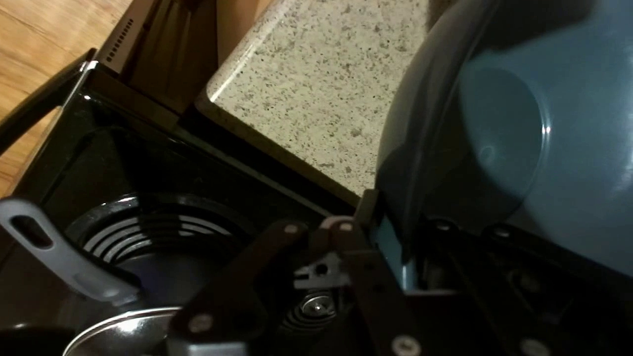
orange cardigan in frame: no
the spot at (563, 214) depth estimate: 22.8 centimeters
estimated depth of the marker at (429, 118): not in view
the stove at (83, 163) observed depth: 33.7 centimeters
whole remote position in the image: not in the image
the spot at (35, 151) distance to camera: 33.2 centimeters
